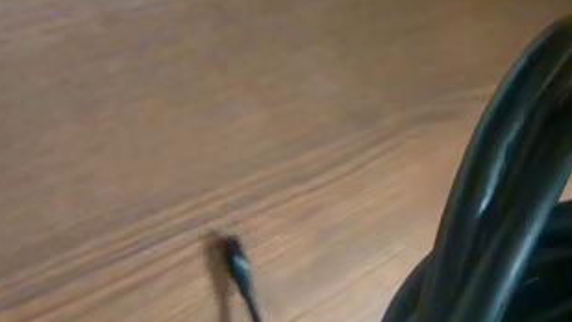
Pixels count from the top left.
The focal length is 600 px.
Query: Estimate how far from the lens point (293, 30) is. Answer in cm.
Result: About 50.4 cm.
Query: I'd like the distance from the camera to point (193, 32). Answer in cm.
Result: About 47.5 cm.
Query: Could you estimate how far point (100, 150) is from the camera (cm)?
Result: About 41.4 cm.
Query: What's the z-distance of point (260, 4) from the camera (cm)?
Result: About 50.6 cm.
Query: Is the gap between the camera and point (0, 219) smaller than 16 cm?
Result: No.
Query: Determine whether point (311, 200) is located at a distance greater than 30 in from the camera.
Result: No.
